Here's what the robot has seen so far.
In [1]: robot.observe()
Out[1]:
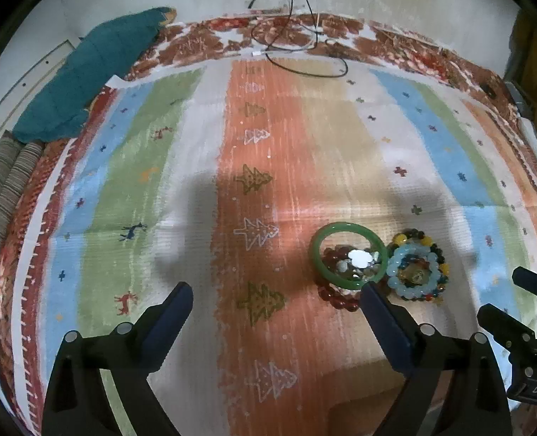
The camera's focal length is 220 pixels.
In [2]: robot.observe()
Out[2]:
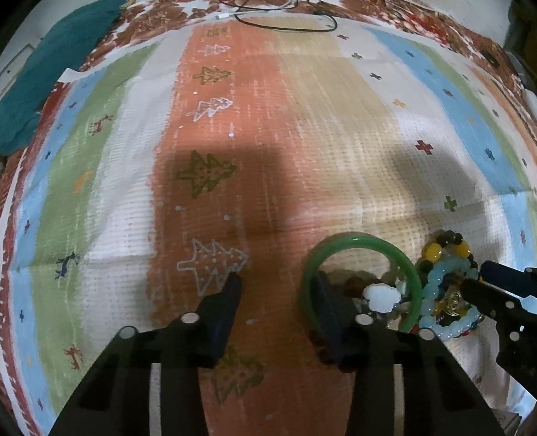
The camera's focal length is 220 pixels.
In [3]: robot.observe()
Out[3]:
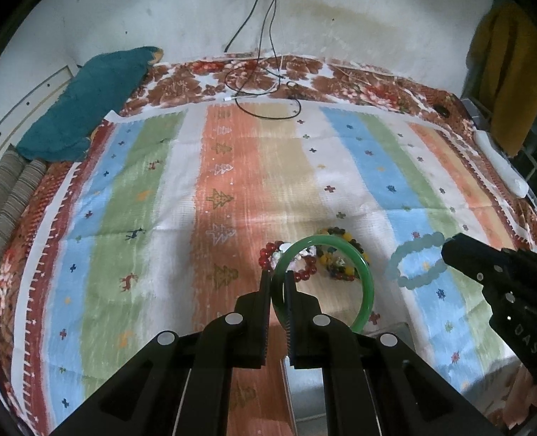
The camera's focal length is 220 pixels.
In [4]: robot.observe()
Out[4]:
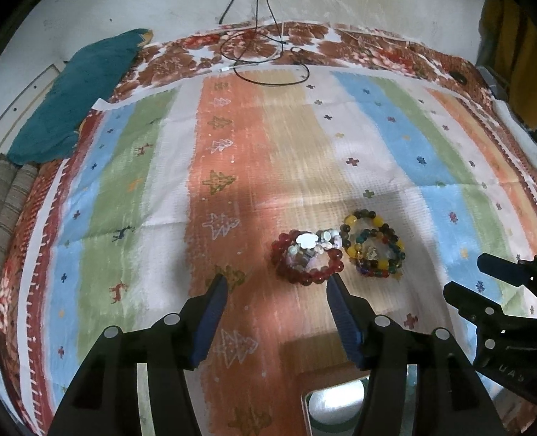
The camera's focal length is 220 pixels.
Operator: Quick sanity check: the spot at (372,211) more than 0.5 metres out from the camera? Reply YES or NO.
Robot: NO.
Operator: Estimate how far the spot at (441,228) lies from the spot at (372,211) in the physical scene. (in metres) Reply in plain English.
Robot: Straight-line distance, the spot at (372,211) to the spot at (441,228): 0.115 metres.
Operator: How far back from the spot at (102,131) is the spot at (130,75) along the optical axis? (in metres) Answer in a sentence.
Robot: Seen from the camera, the spot at (130,75) lies further off than the spot at (102,131) by about 0.115 metres.
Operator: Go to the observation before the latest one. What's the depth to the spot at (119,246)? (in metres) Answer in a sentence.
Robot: The spot at (119,246) appears at a camera distance of 0.280 metres.
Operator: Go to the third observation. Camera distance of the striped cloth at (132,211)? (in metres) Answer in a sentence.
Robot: Along the camera's viewing axis, the striped cloth at (132,211) is 0.319 metres out.
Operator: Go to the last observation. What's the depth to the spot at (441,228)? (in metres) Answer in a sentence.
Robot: The estimated depth of the spot at (441,228) from the camera is 0.234 metres.
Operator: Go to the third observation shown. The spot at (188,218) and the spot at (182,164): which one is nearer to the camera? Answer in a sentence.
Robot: Between the spot at (188,218) and the spot at (182,164), the one more in the foreground is the spot at (188,218).
